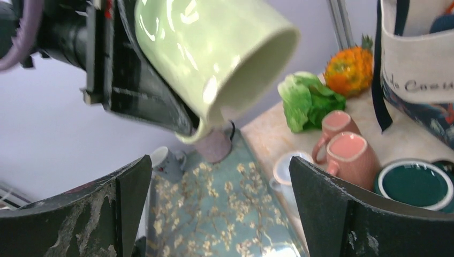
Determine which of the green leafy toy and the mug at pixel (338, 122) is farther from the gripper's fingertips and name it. the green leafy toy
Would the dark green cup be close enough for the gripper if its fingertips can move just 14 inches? yes
